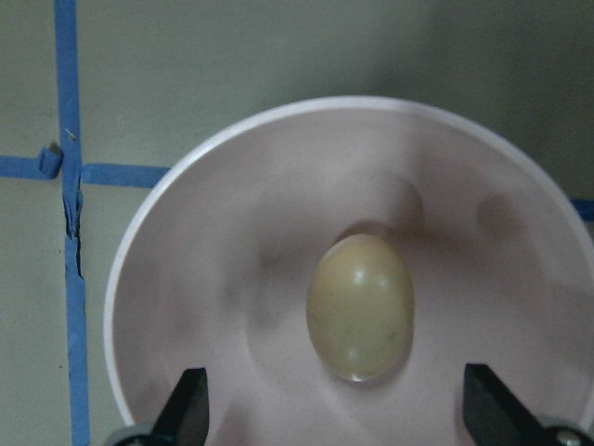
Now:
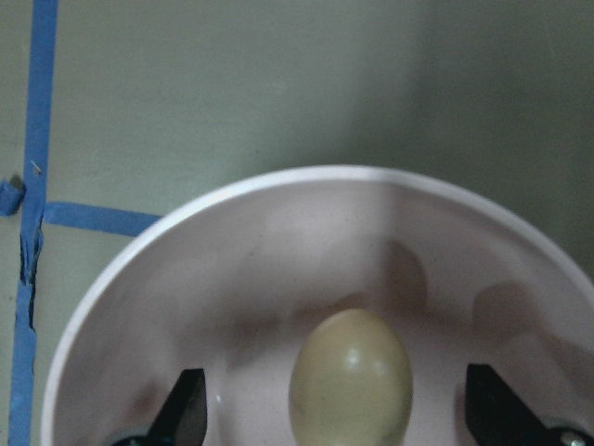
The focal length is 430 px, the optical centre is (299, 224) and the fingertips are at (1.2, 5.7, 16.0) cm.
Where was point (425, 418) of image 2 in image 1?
[429, 329]
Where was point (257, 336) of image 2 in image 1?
[276, 268]
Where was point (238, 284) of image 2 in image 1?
[255, 221]
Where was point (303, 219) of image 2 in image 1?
[308, 159]
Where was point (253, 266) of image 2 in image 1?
[268, 203]
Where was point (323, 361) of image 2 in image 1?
[334, 278]
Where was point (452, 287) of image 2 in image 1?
[446, 210]
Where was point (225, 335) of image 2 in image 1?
[248, 268]
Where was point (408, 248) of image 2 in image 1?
[406, 178]
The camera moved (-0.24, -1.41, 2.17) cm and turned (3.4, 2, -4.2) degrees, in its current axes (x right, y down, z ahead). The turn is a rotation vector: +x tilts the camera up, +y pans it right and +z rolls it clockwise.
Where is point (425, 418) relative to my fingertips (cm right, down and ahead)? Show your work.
Same point in image 1: (429, 329)
Lens distortion: small
With the camera's turn undone = (429, 329) rotated by (-3.4, -2, 4.2) degrees = (406, 364)
Disparity in y = 364 - 418 = -54 px
Pixels from centre = 364 - 224 = 140 px
Depth = (focal length * move down - pixels from centre * move ahead) / disparity = (430 * (-1.41) - 140 * 2.17) / (-54) = (-606.3 - 303.8) / (-54) = -910.1 / (-54) = 16.9 cm
Right of the camera = (x - centre x) * depth / focal length = (425 - 299) * 16.9 / 430 = 5.0 cm
Down from the camera = (y - centre y) * depth / focal length = (418 - 224) * 16.9 / 430 = 7.6 cm
From the fingertips = (right, down, depth) - fingertips = (5.0, 7.6, 16.9) - (1.2, 5.7, 16.0) = (3.8, 1.9, 0.9) cm
Would closing now pinch that exact spot? no
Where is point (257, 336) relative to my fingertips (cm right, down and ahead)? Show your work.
Same point in image 1: (276, 268)
Lens distortion: small
With the camera's turn undone = (276, 268) rotated by (-3.4, -2, 4.2) degrees = (257, 292)
Disparity in y = 292 - 336 = -44 px
Pixels from centre = 292 - 224 = 68 px
Depth = (focal length * move down - pixels from centre * move ahead) / disparity = (430 * (-1.41) - 68 * 2.17) / (-44) = (-606.3 - 147.56) / (-44) = -753.86 / (-44) = 17.1 cm
Right of the camera = (x - centre x) * depth / focal length = (257 - 299) * 17.1 / 430 = -1.7 cm
Down from the camera = (y - centre y) * depth / focal length = (336 - 224) * 17.1 / 430 = 4.5 cm
From the fingertips = (right, down, depth) - fingertips = (-1.7, 4.5, 17.1) - (1.2, 5.7, 16.0) = (-2.9, -1.2, 1.1) cm
Would closing now pinch that exact spot? maybe
